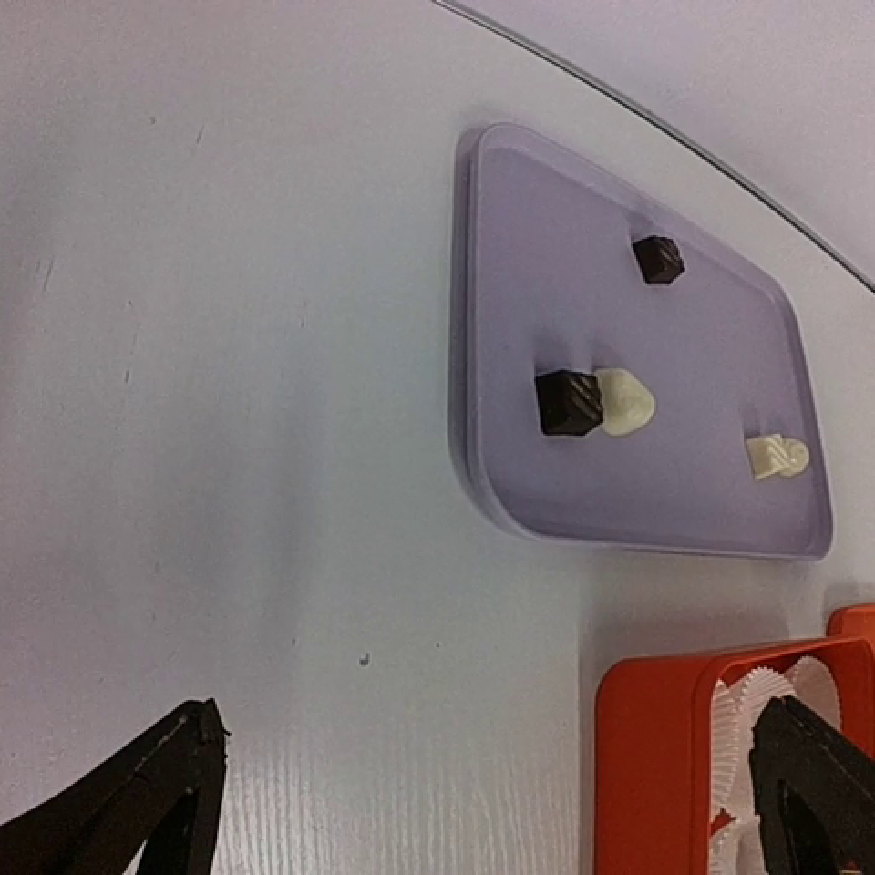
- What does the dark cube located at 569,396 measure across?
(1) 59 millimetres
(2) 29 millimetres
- 2
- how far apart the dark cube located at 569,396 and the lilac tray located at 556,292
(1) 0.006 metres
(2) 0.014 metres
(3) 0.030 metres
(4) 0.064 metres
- 4
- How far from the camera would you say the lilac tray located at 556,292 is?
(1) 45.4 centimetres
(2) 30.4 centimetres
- 2
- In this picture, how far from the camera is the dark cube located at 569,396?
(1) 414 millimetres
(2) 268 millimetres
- 2
